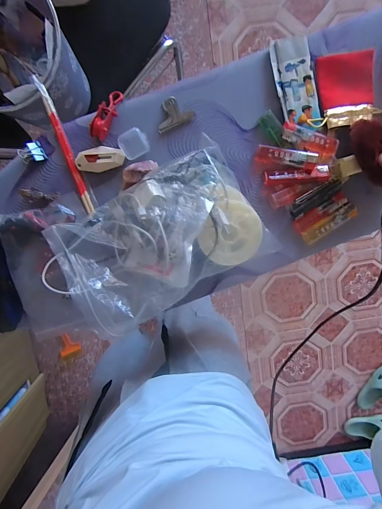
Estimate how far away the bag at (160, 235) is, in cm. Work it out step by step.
Opposite edges: (47, 290), (235, 179)
Real size across the line of sight ≈ 27.7 cm
Apparent size = √((235 − 47)² + (290 − 179)²) = 218 px
Focal length ≈ 280 px
Depth = focal length × real size / apparent size = 280 × 27.7 / 218 = 35.6 cm
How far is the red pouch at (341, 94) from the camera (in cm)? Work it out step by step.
Opposite edges: (345, 53), (345, 126)
Real size across the line of sight ≈ 10.1 cm
Apparent size = 126 − 53 = 73 px
Depth = focal length × real size / apparent size = 280 × 10.1 / 73 = 38.7 cm
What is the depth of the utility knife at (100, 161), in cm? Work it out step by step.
Opposite edges: (76, 166), (123, 153)
Real size across the line of sight ≈ 6.6 cm
Apparent size = √((123 − 76)² + (166 − 153)²) = 49 px
Depth = focal length × real size / apparent size = 280 × 6.6 / 49 = 37.7 cm
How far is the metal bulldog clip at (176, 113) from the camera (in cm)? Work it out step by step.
Opposite edges: (170, 96), (170, 130)
Real size across the line of sight ≈ 4.6 cm
Apparent size = 130 − 96 = 34 px
Depth = focal length × real size / apparent size = 280 × 4.6 / 34 = 37.9 cm
